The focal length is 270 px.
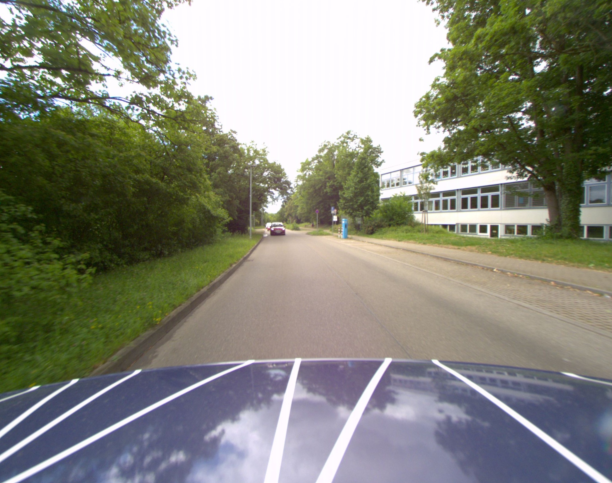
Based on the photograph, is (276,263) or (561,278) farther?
(276,263)

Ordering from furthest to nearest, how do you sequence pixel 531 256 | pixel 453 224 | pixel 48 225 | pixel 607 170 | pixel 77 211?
pixel 453 224, pixel 607 170, pixel 531 256, pixel 77 211, pixel 48 225

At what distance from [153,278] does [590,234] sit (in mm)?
31333

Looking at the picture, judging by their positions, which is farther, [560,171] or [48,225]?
[560,171]

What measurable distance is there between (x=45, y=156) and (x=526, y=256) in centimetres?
1418

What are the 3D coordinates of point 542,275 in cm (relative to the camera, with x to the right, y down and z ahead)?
(642, 90, 752)

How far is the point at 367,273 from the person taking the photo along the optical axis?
336 inches

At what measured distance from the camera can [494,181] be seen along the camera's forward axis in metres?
26.7

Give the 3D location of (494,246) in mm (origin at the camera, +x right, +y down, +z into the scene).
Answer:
(9382, 213, 13610)

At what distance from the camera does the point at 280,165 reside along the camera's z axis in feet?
104

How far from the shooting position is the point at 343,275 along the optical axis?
8304 millimetres

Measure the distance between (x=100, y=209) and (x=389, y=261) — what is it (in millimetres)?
9529

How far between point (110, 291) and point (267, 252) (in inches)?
397

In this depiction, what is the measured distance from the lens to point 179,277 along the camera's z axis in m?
6.93

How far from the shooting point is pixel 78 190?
5643mm

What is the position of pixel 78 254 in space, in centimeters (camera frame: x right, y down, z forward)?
(-560, 31, 643)

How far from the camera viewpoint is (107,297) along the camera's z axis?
172 inches

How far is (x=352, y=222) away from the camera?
29.8 meters

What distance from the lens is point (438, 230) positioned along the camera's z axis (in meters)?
25.4

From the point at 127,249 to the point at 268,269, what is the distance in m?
4.55

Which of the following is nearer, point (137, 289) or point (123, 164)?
point (137, 289)

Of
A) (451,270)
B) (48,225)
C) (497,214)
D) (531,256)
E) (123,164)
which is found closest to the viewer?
(48,225)

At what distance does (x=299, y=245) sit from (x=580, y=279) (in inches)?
545
